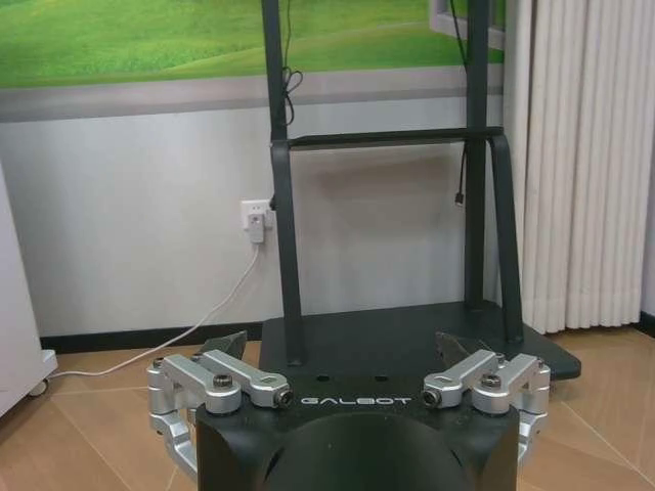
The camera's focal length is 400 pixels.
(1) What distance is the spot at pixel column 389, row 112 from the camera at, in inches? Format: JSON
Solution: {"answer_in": 45.2}
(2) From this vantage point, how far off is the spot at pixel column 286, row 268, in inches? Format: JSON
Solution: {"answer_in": 35.5}
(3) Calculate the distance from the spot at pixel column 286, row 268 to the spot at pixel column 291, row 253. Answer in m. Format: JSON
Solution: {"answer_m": 0.036}
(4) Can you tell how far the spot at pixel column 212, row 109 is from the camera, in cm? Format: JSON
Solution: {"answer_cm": 111.8}
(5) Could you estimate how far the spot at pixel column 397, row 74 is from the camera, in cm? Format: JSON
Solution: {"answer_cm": 112.7}
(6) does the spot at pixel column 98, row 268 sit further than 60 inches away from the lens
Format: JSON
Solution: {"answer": false}
